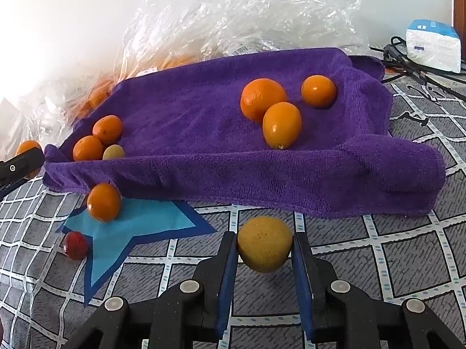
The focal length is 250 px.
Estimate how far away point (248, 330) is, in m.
0.11
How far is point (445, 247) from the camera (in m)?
0.12
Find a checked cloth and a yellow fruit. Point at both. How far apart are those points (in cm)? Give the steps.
Checked cloth: pixel (402, 265), depth ≈ 11.7 cm
Yellow fruit: pixel (265, 243), depth ≈ 10.7 cm
Gap across the image ≈ 7.8 cm
Depth gap = 11.7 − 10.7 = 1.0 cm
Distance = √(gap across the image² + depth gap²) = √(7.8² + 1.0²) = 7.9 cm
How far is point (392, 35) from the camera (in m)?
0.40
